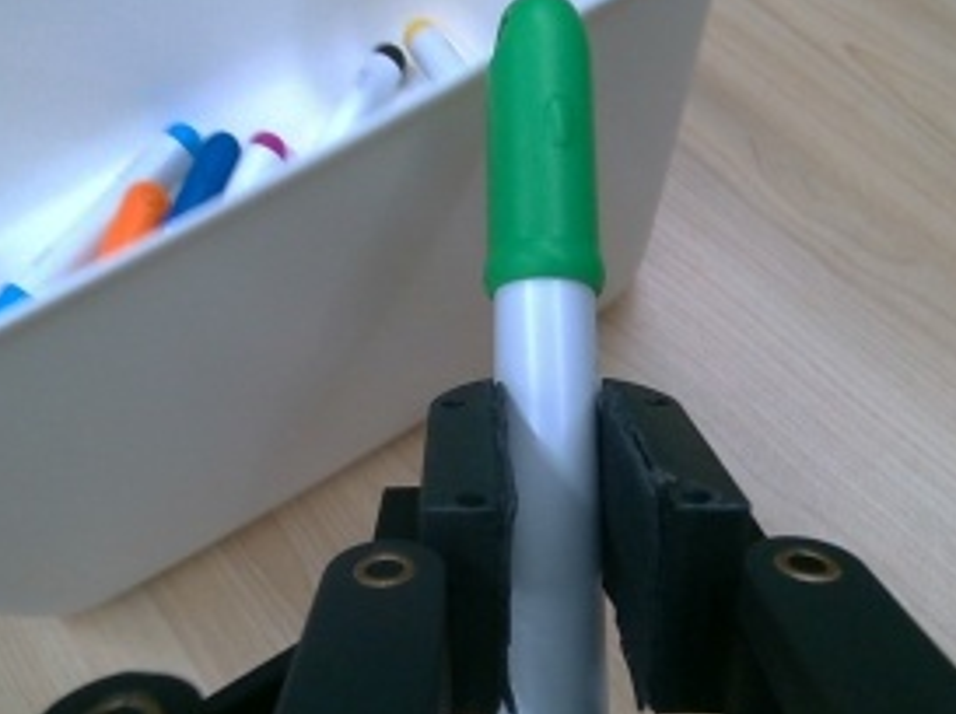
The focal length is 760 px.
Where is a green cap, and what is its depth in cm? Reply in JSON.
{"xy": [541, 131], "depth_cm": 10.1}
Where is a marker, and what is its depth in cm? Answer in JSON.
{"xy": [541, 274], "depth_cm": 9.8}
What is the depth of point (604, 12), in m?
0.12
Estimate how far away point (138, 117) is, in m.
0.29
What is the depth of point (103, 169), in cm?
29.7
